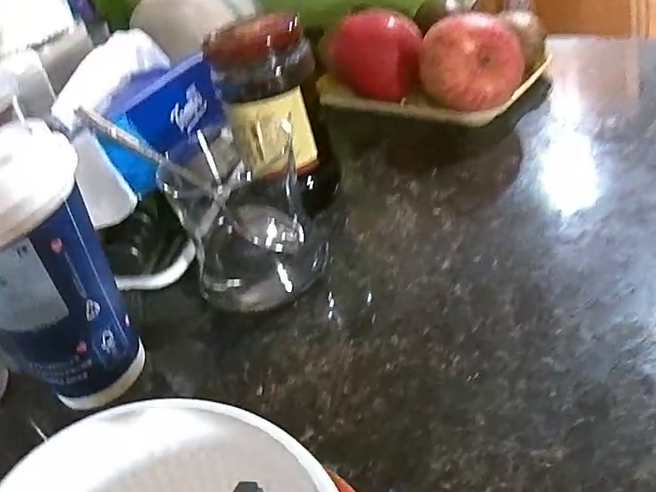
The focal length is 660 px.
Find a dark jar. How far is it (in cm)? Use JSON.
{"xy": [260, 57], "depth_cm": 41.2}
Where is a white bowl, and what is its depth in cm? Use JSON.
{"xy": [152, 461], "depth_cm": 20.1}
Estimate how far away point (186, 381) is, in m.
0.389
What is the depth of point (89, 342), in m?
0.367
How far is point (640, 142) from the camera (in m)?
0.463
